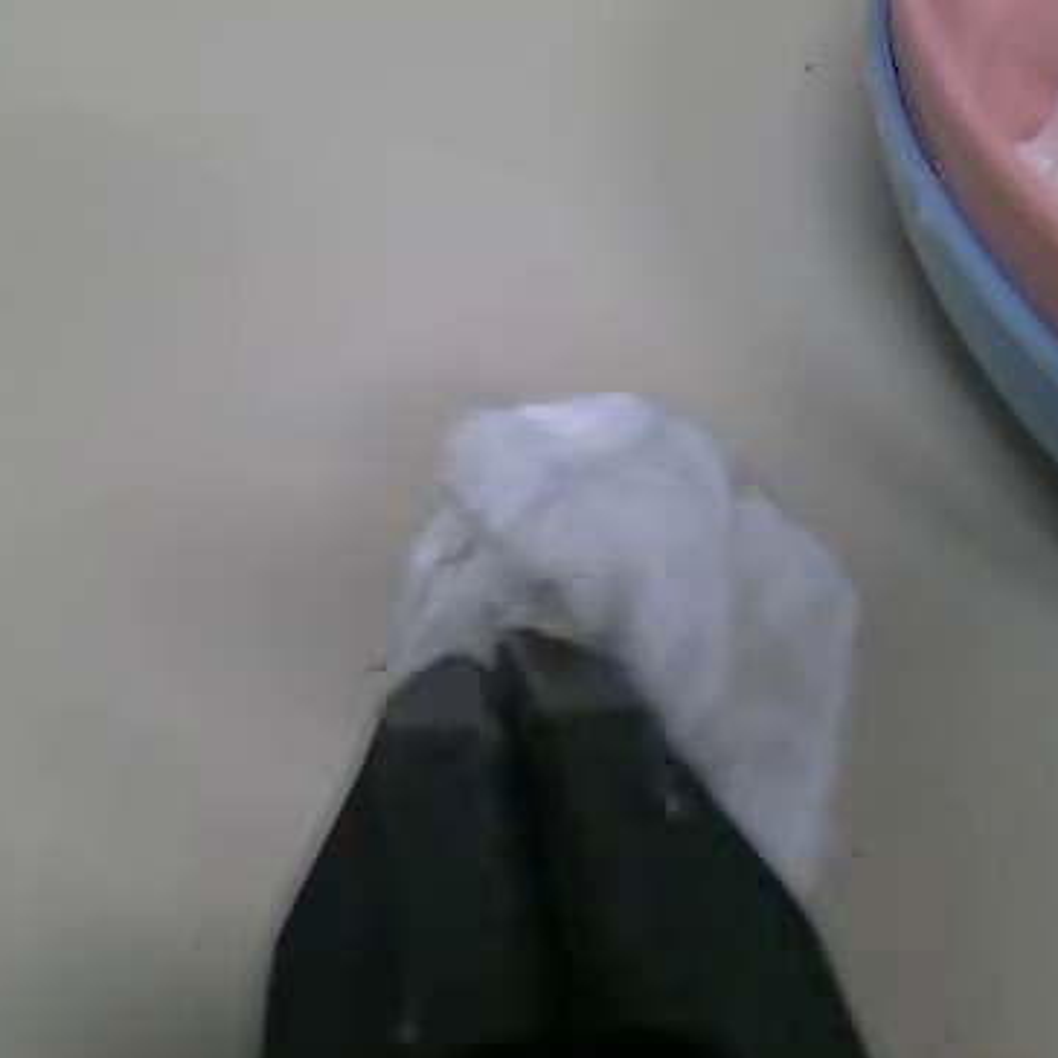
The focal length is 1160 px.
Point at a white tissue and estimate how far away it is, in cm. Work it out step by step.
Position in the image: (597, 524)
Edge pixels: (448, 498), (845, 713)
Size in pixels = √((845 - 448)² + (713 - 498)²) = 451 px
Physical size ≈ 3.9 cm
Distance = focal length · physical size / size in pixels = 1160 · 3.9 / 451 = 10.0 cm
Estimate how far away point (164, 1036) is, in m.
0.10
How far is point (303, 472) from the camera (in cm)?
13.5
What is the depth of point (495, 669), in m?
0.09
